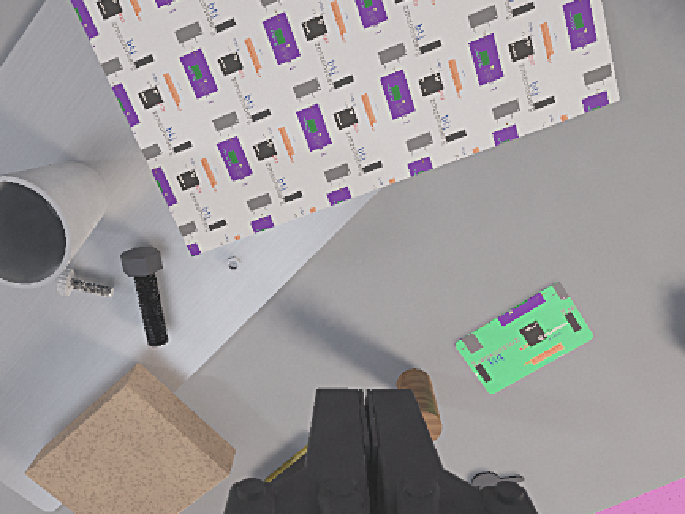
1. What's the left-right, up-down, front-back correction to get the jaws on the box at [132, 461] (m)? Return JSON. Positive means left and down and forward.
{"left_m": 0.153, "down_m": 0.213, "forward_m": 0.293}
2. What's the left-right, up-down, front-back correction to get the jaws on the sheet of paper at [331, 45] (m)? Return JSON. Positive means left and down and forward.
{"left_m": 0.005, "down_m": -0.080, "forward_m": 0.315}
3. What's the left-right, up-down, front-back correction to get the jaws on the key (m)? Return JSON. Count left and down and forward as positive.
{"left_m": -0.132, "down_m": 0.245, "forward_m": 0.319}
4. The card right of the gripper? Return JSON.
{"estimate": true}
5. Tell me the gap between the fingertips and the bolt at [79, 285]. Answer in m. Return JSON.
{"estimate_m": 0.370}
